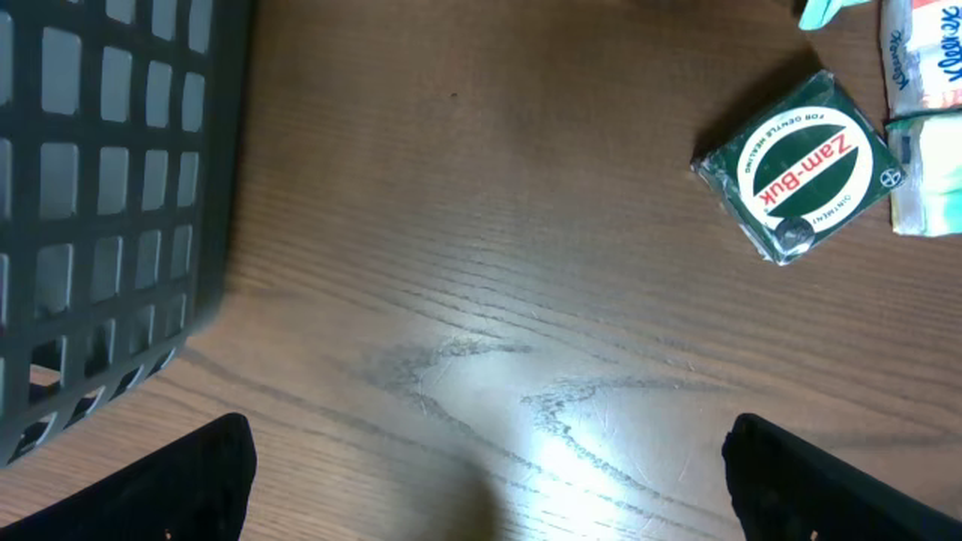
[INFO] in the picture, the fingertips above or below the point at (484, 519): above
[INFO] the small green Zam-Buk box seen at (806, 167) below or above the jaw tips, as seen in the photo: above
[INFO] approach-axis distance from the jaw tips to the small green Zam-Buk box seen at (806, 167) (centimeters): 14.2
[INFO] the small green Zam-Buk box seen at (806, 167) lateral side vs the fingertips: right
